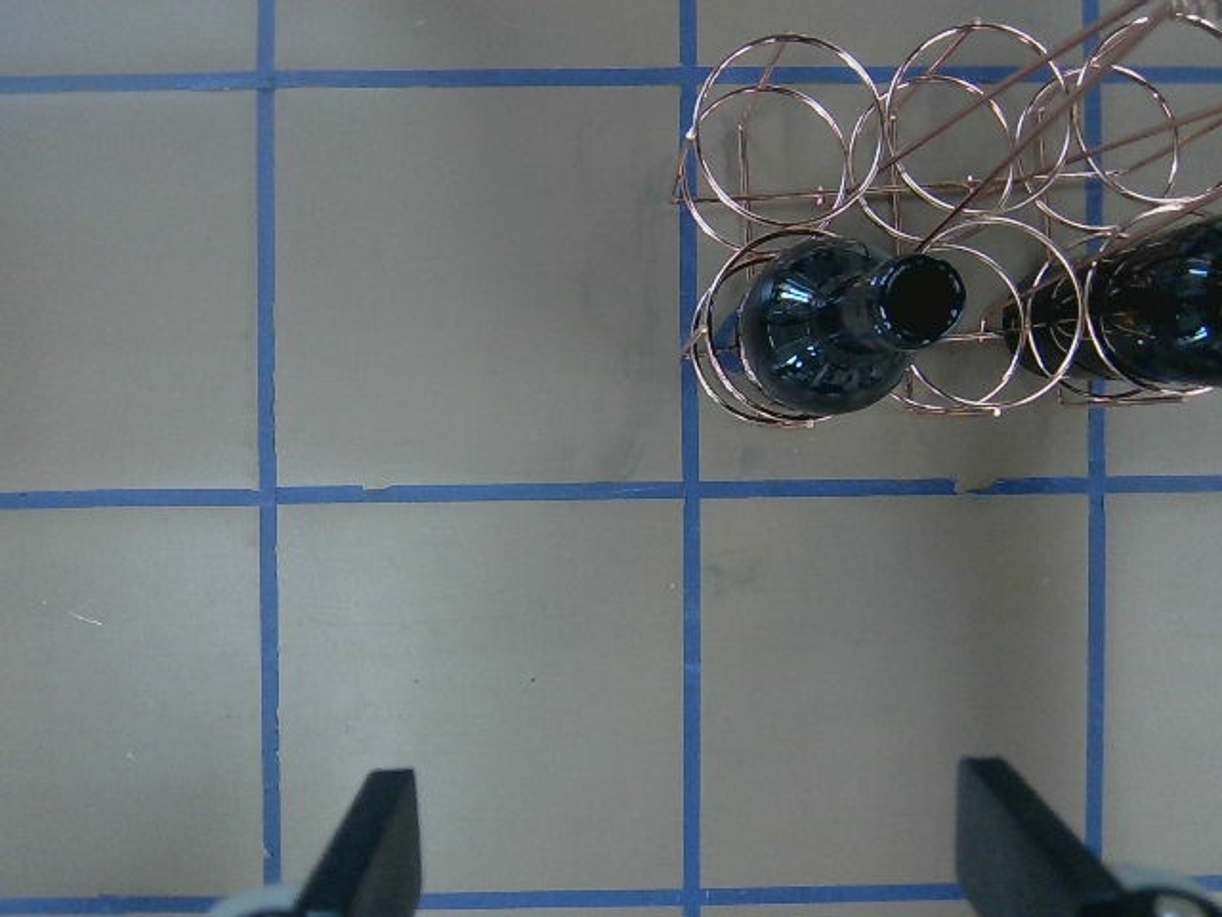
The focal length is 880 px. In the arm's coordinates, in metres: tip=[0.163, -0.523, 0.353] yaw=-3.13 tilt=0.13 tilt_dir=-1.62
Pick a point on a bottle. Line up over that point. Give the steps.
Bottle: pixel (837, 316)
Where the gripper would land: (635, 582)
Offset right in the picture ≈ 0.068 m
Offset up in the picture ≈ 0.112 m
Picture right, in the arm's axes = (cos(yaw), sin(yaw)) = (cos(-3.13), sin(-3.13)) = (-1.000, -0.012)
Picture up, in the arm's axes = (-sin(yaw), cos(yaw)) = (0.012, -1.000)
Move = offset right × picture right + offset up × picture up = 0.068 × (-1.000, -0.012) + 0.112 × (0.012, -1.000) = (-0.067, -0.113) m
New position = tip + move = (0.163, -0.523) + (-0.067, -0.113) = (0.096, -0.636) m
Distance to move = √((-0.067)² + (-0.113)²) = 0.131 m
Lined up already (within 0.02 m)? 0.131 ≥ 0.02, so no
